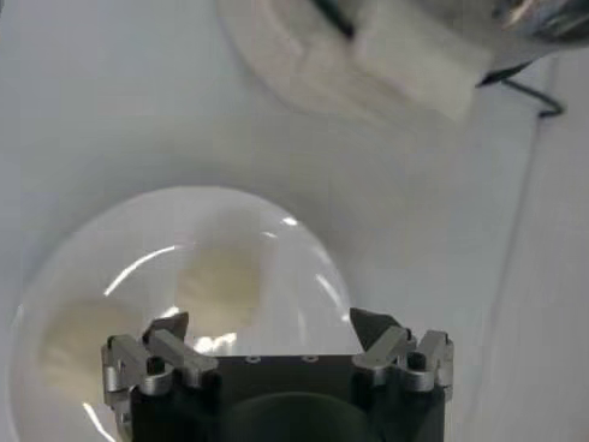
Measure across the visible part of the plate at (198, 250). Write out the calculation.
Real span ≈ 28.5 cm
Edge pixels: (11, 360), (323, 246)
Apparent span = √((323 - 11)² + (360 - 246)²) = 332 px
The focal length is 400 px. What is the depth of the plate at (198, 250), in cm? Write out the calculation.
Distance = focal length · real span / apparent span = 400 · 28.5 / 332 = 34.3 cm
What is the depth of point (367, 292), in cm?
42.7
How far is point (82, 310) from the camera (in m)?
0.336
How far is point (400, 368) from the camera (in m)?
0.154
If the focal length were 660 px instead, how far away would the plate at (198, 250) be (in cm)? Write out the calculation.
Distance = focal length · real span / apparent span = 660 · 28.5 / 332 = 56.7 cm
